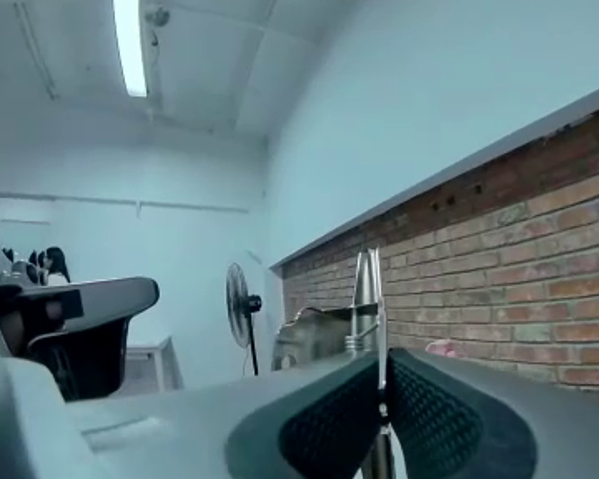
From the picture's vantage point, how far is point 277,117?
3.09 meters

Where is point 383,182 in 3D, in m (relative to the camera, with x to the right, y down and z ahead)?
(0.337, -0.238, 0.977)

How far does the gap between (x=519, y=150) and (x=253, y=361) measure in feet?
8.68

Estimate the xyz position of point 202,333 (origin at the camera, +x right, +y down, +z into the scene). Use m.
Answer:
(-1.128, 1.042, 2.877)

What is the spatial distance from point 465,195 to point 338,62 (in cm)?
133.4

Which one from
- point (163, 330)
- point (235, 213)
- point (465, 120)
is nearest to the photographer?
point (465, 120)

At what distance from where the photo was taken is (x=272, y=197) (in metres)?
3.02

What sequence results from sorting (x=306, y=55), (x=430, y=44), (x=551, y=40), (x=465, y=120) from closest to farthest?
(x=551, y=40) < (x=465, y=120) < (x=430, y=44) < (x=306, y=55)

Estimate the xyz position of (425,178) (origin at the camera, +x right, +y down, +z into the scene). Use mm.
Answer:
(411, -206, 751)

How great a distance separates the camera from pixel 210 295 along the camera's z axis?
9.814 feet

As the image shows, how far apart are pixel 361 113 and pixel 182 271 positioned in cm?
262.7

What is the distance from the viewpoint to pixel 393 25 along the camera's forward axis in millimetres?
915

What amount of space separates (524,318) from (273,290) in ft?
9.31

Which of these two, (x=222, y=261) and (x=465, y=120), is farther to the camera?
(x=222, y=261)

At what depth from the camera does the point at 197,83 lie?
268.2 cm

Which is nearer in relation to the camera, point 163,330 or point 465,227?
point 465,227

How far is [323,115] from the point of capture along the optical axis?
165.4 centimetres

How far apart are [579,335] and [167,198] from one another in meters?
3.61

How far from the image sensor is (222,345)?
2.91 metres

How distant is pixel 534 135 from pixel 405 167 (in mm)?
470

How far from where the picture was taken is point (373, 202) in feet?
3.42

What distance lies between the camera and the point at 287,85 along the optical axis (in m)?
2.55

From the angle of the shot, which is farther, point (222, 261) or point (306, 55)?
point (222, 261)
